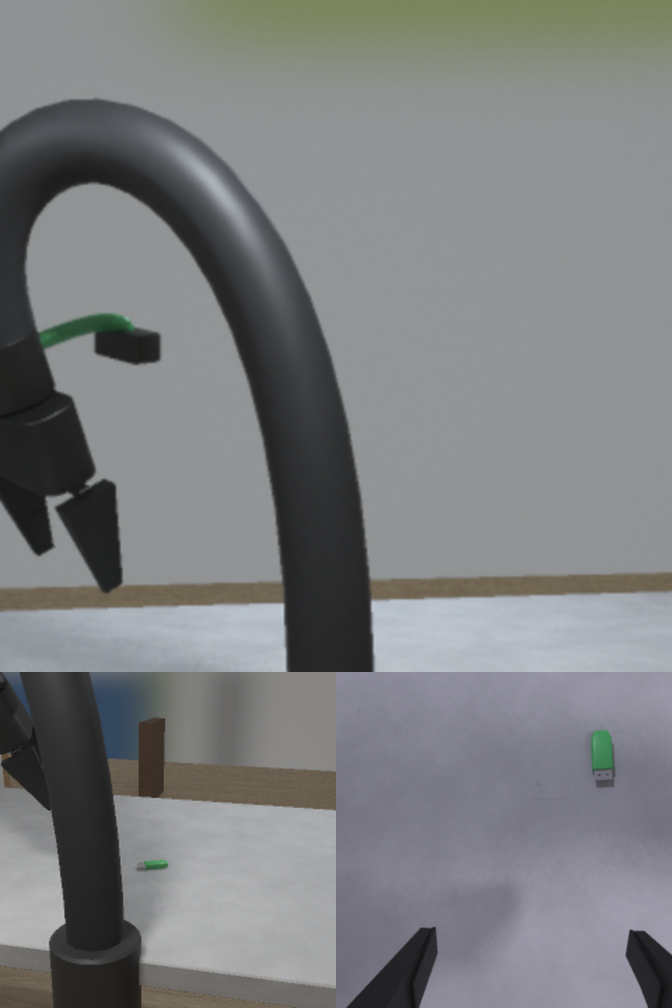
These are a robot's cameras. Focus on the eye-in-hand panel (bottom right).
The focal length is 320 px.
Checking: how far is the plug at pixel (602, 755) from my camera right now, in centimeters? Leave out the unit.
Answer:
26.2
If you measured straight from the plug at pixel (602, 755) to the point at (379, 849) with a ruler, what would you get, in centimeters? Leave out the unit.
Answer:
21.2
If I'm looking through this camera, how far away is the point at (617, 698), in centimeters? Leave out the unit.
Answer:
27.6
If you measured from the camera, would the point at (559, 989) or the point at (412, 841) be closer?
Answer:
point at (559, 989)
What's the depth to the point at (559, 902), in centimeters? Leave out the unit.
Answer:
26.1
Identify the one closer to the camera: the point at (379, 849) or the point at (615, 920).
Answer:
point at (615, 920)
